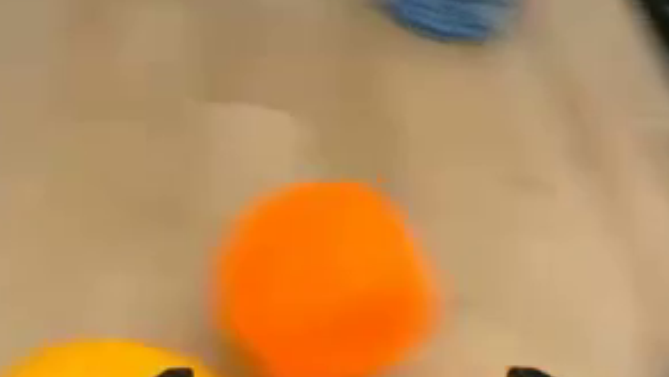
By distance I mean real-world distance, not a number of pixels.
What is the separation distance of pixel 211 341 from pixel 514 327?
0.131 meters

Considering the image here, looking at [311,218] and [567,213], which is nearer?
[311,218]

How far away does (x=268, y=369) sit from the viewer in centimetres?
25.5

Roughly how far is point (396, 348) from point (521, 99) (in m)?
0.220

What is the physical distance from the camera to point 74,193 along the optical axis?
313 millimetres

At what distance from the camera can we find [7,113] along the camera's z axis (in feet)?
1.102

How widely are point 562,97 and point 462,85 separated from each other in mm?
62

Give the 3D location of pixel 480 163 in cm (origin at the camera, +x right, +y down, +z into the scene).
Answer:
(7.3, -1.2, 38.7)

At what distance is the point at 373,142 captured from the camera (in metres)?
0.379

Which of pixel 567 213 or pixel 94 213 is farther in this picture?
pixel 567 213

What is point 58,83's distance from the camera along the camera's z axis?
35.7 cm

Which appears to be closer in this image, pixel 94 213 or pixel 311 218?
pixel 311 218

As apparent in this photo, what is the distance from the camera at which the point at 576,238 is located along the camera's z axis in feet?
1.201

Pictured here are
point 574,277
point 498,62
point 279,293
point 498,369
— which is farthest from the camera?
point 498,62

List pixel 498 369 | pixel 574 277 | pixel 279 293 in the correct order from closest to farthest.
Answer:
1. pixel 279 293
2. pixel 498 369
3. pixel 574 277

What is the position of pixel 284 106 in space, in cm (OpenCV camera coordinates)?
(-2.6, -4.1, 38.3)

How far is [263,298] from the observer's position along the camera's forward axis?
24.5cm

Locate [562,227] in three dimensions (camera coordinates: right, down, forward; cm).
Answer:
(11.0, 2.0, 36.9)

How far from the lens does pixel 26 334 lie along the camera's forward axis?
0.862 ft

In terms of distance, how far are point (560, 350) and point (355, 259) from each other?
0.124 metres

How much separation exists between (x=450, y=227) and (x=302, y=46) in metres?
0.138

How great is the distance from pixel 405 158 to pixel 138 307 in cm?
15.8

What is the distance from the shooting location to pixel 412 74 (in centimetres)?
42.5
